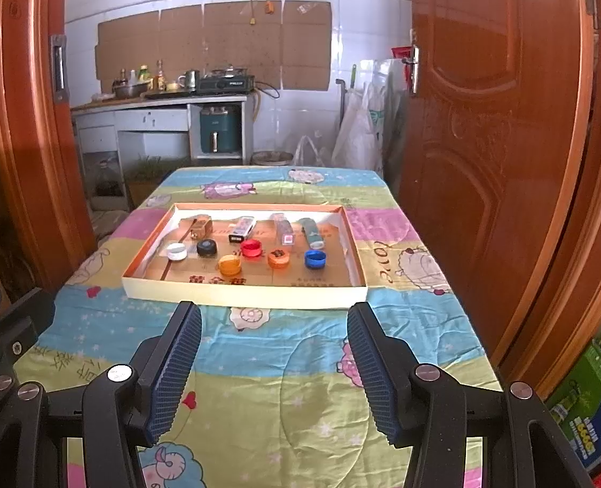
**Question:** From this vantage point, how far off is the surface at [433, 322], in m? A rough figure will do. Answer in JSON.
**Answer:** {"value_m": 0.4}

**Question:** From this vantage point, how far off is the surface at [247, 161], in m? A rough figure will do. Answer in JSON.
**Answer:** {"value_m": 2.0}

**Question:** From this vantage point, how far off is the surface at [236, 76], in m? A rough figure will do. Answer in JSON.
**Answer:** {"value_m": 1.7}

